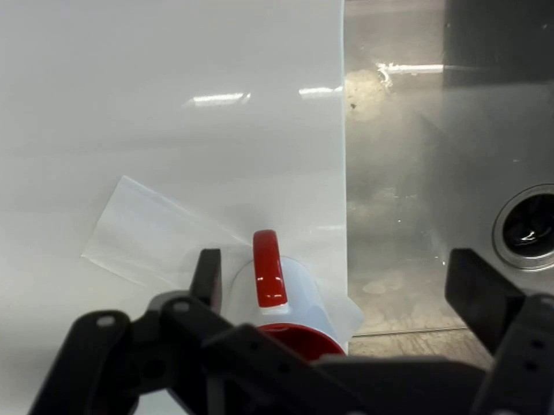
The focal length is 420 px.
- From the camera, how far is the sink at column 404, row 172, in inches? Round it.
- Close to 20 inches.
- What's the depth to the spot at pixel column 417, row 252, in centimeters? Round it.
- About 55 centimeters from the camera.
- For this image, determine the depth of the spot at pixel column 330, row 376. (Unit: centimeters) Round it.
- About 8 centimeters from the camera.
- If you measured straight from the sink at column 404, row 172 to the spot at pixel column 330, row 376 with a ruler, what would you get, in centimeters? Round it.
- My estimate is 46 centimeters.
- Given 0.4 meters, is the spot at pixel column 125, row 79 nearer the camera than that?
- yes
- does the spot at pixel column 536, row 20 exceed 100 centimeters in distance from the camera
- no
